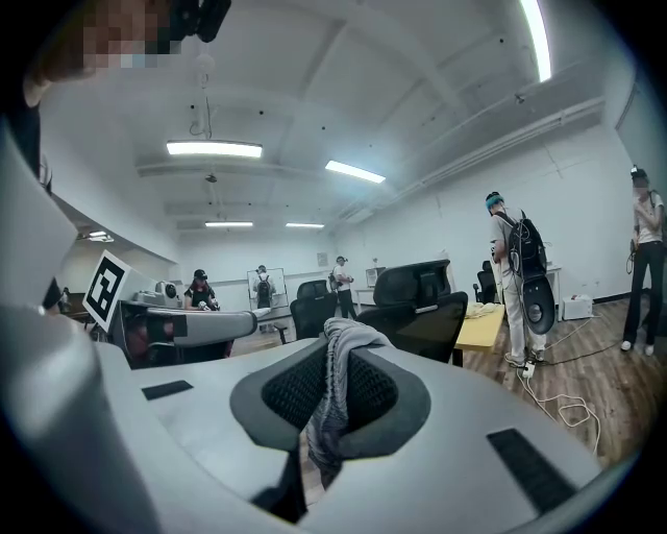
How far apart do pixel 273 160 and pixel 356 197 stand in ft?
8.316

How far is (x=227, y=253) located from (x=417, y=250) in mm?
5677

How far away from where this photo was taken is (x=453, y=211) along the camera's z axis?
2.740 meters

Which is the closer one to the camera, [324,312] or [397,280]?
[397,280]

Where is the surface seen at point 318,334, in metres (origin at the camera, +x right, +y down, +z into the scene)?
(-0.166, 0.691, 1.476)

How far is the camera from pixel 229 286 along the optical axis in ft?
15.079

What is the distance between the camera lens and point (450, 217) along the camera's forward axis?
2.819 metres

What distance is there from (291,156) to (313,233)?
3253 millimetres

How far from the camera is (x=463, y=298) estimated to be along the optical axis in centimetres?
57.7

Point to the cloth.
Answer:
(331, 412)

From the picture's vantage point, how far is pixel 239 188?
129.50 inches

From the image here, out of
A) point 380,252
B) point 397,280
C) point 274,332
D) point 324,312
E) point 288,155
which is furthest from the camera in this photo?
point 380,252

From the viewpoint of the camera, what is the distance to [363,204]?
434.8 centimetres

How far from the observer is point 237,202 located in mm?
3823

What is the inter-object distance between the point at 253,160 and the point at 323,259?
4.047 m

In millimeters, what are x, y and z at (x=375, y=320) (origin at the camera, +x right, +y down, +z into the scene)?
(158, 221, 587)

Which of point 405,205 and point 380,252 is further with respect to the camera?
point 380,252

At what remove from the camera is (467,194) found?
2.437 meters
